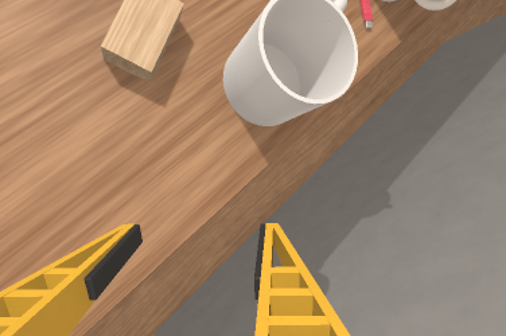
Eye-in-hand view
Operator: In this camera frame, is the mug at pixel (297, 56) above or below where the gripper is pointing, i.e. should it move up or down?
Robot: up
Operator: side-to-side offset of the mug at pixel (297, 56) from fingertips
(in centimeters) Count right as positive.
Robot: 4.3
Operator: Does the hand have to go higher or lower in its camera image to point at the block at pixel (141, 30)?
Robot: up
